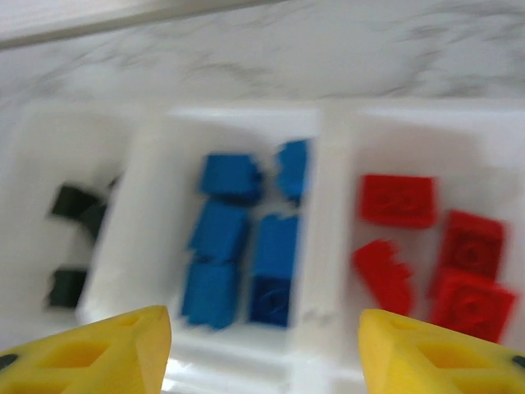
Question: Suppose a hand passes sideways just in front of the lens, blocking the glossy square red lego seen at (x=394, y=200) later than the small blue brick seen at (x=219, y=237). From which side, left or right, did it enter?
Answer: Left

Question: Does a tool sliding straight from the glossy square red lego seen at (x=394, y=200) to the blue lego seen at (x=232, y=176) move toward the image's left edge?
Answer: Yes

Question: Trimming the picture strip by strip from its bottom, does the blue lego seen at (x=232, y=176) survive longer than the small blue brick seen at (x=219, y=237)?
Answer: Yes

